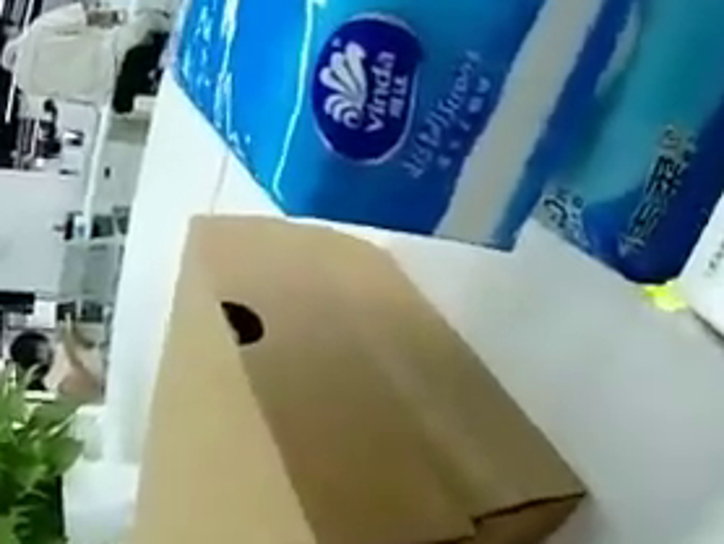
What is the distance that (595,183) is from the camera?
0.339 ft

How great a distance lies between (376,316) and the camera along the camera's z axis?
196 mm

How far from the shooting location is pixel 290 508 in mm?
110

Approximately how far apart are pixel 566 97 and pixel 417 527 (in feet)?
0.30

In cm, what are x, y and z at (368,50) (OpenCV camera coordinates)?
(0.1, -2.9, 6.7)

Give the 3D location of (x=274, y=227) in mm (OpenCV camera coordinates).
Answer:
(-36, -19, 228)

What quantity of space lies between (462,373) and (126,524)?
75.8cm

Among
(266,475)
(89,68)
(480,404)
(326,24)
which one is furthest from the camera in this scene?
(89,68)

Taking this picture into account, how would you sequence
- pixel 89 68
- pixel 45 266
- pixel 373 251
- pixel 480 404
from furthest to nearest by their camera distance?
pixel 45 266 → pixel 89 68 → pixel 373 251 → pixel 480 404

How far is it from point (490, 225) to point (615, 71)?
0.130 ft

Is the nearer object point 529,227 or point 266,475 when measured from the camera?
point 266,475

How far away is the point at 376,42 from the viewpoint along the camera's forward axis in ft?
0.22

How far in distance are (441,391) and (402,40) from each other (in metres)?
0.12

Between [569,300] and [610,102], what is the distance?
0.09 m

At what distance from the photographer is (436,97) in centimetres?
7.3

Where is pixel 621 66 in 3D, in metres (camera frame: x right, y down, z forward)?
(0.049, -0.040, 0.091)

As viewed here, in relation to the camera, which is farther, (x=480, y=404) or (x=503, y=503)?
(x=480, y=404)

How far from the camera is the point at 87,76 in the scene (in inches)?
88.86

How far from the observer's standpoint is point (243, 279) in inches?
7.27

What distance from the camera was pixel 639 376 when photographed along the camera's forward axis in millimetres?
143

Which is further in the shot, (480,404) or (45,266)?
(45,266)

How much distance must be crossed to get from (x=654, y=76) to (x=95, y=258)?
11.152ft

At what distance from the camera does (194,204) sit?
1.990ft
